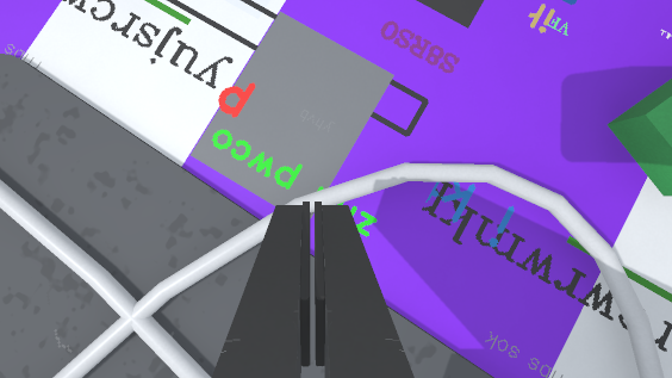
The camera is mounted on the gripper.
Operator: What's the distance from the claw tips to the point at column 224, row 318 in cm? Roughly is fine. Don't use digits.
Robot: Five centimetres.
